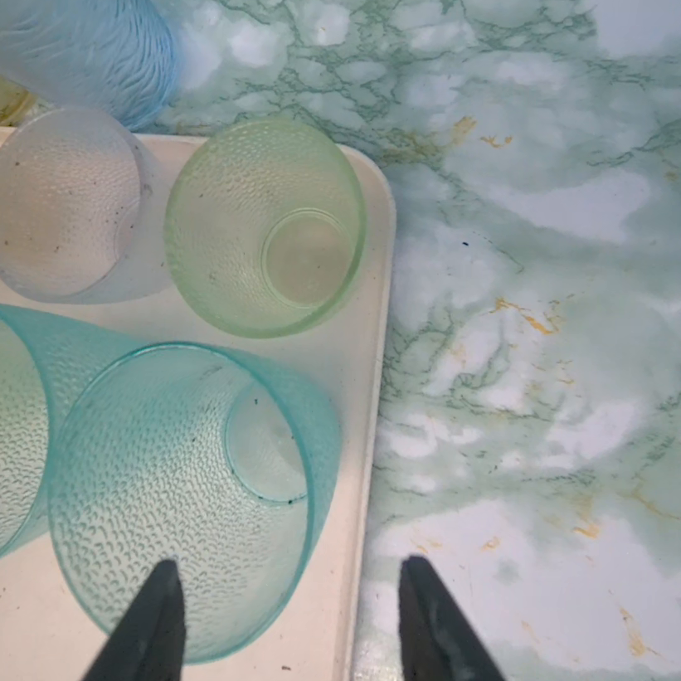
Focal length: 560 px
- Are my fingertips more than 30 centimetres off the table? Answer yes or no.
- No.
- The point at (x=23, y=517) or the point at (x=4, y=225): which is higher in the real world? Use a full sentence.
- Of the point at (x=23, y=517) and the point at (x=4, y=225), the point at (x=23, y=517) is higher.
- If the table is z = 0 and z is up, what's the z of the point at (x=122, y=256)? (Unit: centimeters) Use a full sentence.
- Measured up from the table, the point at (x=122, y=256) is at 8.1 centimetres.
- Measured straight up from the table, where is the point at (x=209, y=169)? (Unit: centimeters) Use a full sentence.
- Relative to the table, the height of the point at (x=209, y=169) is 8.2 centimetres.
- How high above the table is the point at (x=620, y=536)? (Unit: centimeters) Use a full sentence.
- Measured up from the table, the point at (x=620, y=536) is at 0.0 centimetres.
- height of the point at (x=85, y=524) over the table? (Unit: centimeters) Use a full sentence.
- Relative to the table, the height of the point at (x=85, y=524) is 11.6 centimetres.
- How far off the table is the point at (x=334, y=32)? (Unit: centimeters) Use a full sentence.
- Relative to the table, the height of the point at (x=334, y=32) is 0.0 centimetres.
